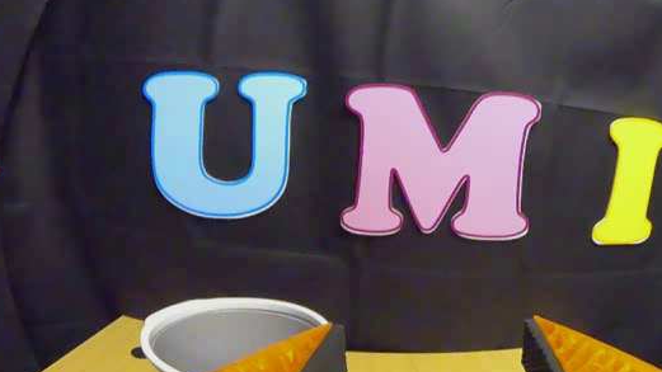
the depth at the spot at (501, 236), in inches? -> Close to 26.5 in.
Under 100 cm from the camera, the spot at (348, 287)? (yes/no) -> yes
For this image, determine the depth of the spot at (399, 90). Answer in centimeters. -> Approximately 65.5 cm.
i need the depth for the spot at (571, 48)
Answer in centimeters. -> Its depth is about 60.1 cm.
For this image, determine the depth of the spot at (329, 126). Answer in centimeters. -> 68.8 cm from the camera.
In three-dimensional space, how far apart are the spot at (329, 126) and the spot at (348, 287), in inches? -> Roughly 13.3 in in a straight line.
